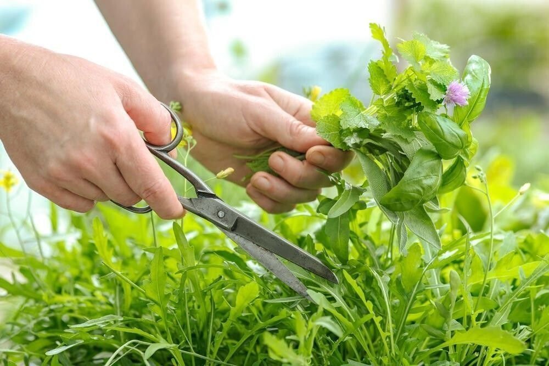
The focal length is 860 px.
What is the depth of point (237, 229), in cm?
63.9
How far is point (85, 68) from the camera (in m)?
0.60
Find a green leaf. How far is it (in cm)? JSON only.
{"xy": [487, 339], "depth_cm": 54.1}
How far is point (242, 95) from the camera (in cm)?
77.9
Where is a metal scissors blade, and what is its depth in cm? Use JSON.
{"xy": [255, 233], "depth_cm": 63.3}
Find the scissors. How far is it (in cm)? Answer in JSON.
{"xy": [238, 223], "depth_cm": 63.8}
